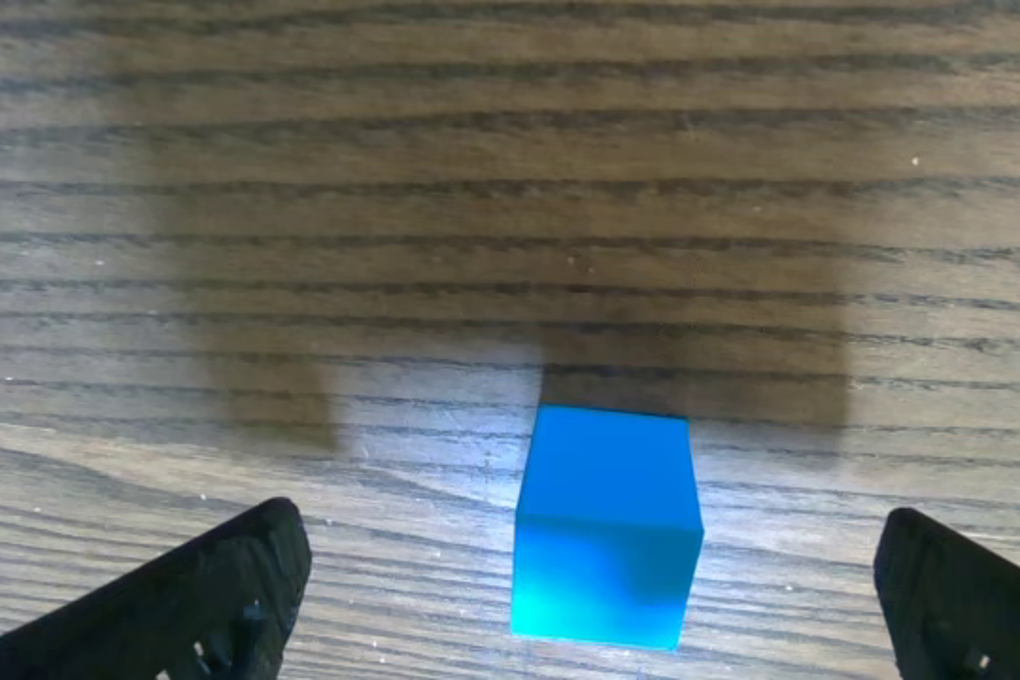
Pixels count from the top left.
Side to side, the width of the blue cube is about 2.6 cm.
